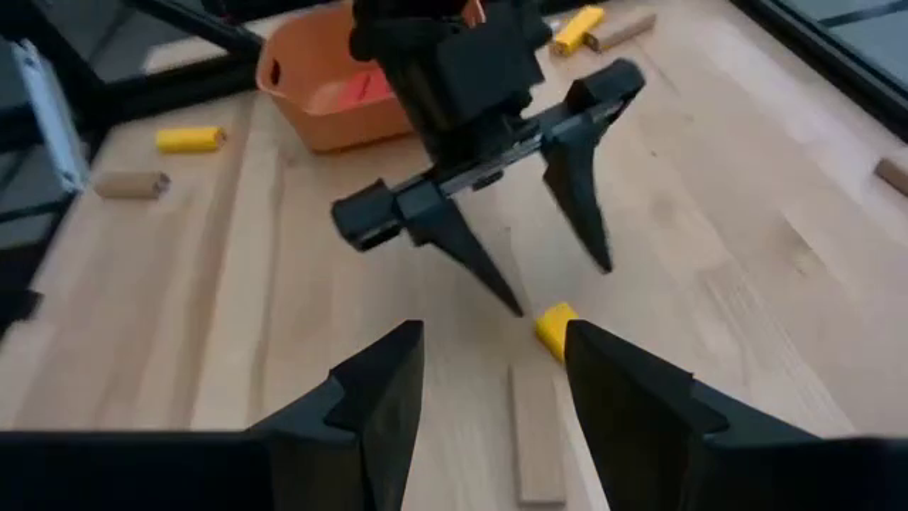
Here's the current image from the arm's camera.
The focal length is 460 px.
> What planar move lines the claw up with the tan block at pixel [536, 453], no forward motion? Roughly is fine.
3 cm to the right and 12 cm down, then it's aligned.
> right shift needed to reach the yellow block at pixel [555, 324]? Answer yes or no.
Yes
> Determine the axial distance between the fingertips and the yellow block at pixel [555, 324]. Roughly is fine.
Approx. 15 cm.
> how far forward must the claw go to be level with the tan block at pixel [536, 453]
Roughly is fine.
Close to 9 cm.
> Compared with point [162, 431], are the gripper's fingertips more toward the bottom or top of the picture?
The gripper's fingertips are closer to the top edge than point [162, 431].
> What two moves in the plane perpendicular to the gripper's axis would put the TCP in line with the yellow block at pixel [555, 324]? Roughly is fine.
The sideways and vertical offset from the gripper's axis to the yellow block at pixel [555, 324] is 5 cm to the right and 8 cm down.
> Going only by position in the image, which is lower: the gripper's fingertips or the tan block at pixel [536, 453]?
In the image, the tan block at pixel [536, 453] appears lower than the gripper's fingertips.
